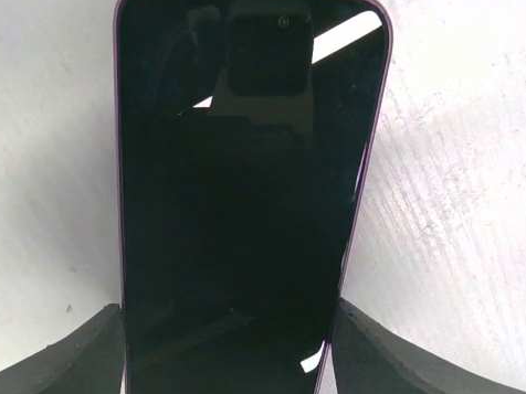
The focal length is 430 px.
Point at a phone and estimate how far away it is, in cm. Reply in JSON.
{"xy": [249, 92], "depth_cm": 11.6}
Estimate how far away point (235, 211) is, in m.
0.130
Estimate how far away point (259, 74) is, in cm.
11.4
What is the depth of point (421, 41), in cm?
11.7
